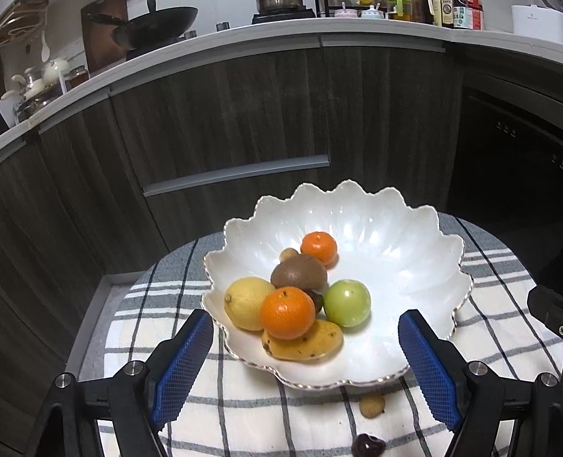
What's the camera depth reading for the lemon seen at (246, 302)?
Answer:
around 24.6cm
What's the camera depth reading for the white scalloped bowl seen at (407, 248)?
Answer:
around 32.8cm
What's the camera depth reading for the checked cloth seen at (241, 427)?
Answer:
around 20.7cm
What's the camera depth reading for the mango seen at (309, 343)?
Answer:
around 22.6cm
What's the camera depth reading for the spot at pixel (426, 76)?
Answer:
around 60.9cm
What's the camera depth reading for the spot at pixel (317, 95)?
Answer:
around 66.4cm
